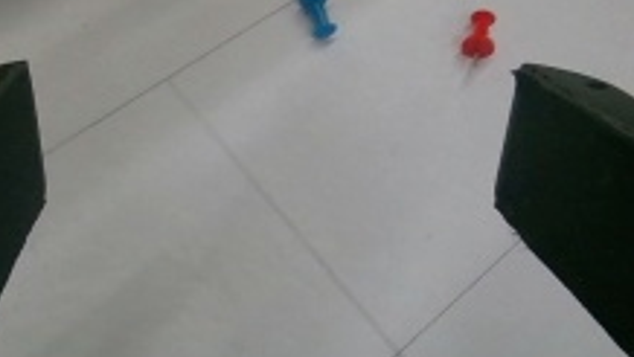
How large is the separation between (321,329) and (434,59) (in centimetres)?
8.6

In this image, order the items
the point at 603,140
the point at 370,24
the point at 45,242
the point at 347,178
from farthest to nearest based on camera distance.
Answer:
the point at 370,24, the point at 347,178, the point at 45,242, the point at 603,140

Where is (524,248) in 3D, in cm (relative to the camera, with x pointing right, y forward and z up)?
(5.3, 17.3, -1.8)

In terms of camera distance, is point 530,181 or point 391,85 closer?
point 530,181

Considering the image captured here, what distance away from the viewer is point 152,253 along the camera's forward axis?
0.498ft

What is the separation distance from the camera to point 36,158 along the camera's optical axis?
0.324 feet

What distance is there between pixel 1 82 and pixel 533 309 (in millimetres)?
136

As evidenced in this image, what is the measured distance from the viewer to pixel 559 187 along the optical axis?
9.7cm

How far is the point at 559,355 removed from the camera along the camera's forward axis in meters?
0.17

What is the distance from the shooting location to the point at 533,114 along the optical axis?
102mm

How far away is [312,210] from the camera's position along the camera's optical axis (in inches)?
6.49

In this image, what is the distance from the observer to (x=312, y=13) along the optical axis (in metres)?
0.18

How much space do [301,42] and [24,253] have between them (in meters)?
0.10

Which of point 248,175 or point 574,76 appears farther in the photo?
point 248,175

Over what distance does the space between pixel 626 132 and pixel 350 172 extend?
0.298 ft

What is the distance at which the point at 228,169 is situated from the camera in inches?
6.46

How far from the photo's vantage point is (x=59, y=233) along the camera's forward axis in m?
0.15

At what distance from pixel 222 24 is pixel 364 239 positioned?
0.242 ft

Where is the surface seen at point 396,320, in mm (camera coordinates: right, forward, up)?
(19, 159, -35)

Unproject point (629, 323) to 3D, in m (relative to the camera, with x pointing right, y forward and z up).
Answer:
(0.039, 0.087, -0.018)

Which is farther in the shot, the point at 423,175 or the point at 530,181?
the point at 423,175

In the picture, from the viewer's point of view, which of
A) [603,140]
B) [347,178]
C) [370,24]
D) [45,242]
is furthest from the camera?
[370,24]

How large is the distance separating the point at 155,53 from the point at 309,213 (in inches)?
2.45
